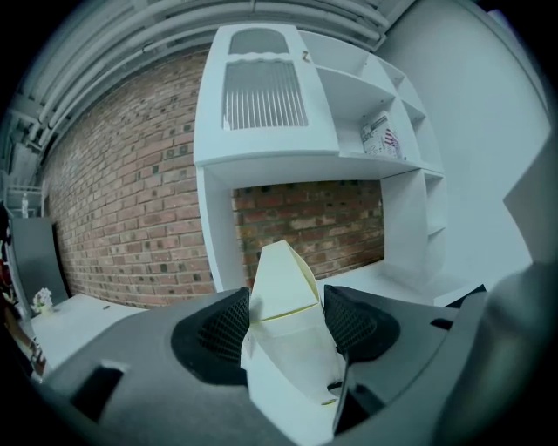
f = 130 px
The spot at pixel (307, 321) is how far from the camera?
0.075 m
Tell me the distance from the viewpoint to the spot at pixel (347, 256).
0.635 m
From the camera, how far is the spot at pixel (192, 234)?
0.507 m
From the camera, how far is the spot at pixel (208, 274)?
0.527 m
Tell me the distance from the viewpoint to the spot at pixel (252, 189).
0.536 m
Any idea how far the spot at pixel (361, 265) is from the spot at pixel (347, 256)?
0.121 m
For my depth test, please say which of the spot at pixel (370, 276) and the spot at pixel (361, 265) is the farther object.
the spot at pixel (361, 265)
How far from the spot at pixel (208, 274) is the spot at pixel (192, 234)?
0.193 m
